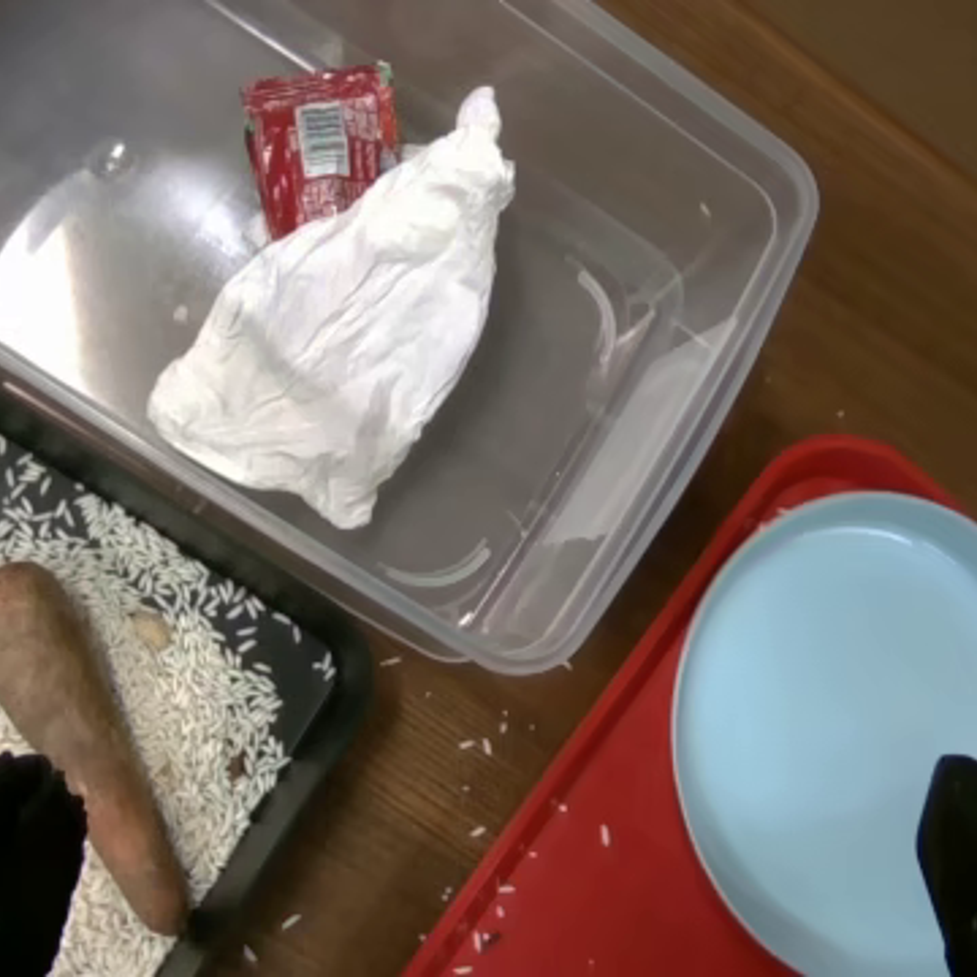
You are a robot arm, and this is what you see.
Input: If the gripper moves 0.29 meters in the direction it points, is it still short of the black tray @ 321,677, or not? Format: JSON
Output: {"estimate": false}
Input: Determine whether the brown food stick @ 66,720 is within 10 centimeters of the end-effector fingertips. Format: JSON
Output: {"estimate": false}
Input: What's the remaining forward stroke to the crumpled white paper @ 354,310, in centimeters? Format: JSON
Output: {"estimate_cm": 22.5}
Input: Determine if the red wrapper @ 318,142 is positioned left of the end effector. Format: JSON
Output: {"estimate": true}
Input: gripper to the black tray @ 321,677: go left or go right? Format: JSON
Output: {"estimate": "left"}
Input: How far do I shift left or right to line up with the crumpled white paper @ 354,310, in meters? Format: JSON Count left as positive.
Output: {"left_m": 0.049}
